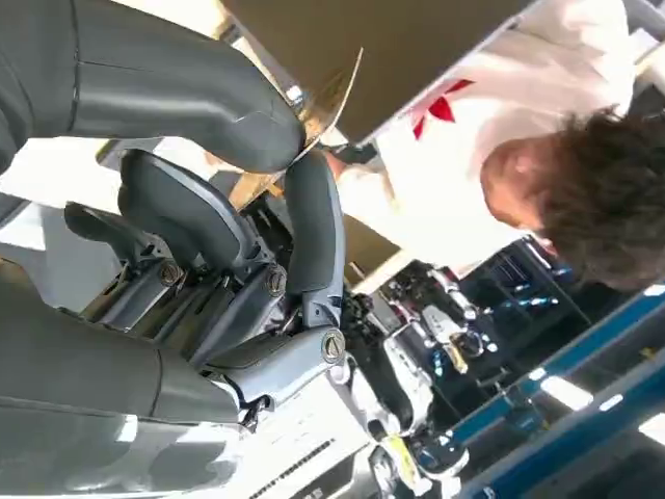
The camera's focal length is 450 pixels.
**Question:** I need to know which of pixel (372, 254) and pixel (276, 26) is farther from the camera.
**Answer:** pixel (372, 254)

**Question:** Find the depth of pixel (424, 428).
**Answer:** about 2.05 m

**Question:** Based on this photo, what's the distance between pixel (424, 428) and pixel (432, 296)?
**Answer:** about 2.28 m

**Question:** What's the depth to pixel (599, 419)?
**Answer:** about 3.60 m

